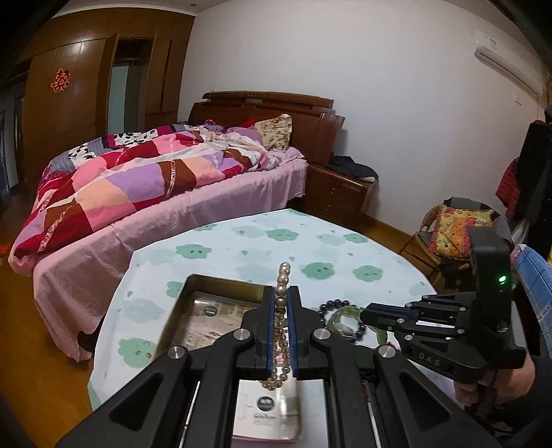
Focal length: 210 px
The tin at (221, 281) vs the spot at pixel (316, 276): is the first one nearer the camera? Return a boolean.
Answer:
true
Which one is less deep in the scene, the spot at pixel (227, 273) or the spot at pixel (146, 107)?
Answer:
the spot at pixel (227, 273)
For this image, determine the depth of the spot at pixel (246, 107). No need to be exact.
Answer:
194 centimetres
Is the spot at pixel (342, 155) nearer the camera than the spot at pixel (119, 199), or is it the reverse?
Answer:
the spot at pixel (119, 199)
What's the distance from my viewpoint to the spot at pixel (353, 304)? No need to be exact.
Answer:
33 centimetres
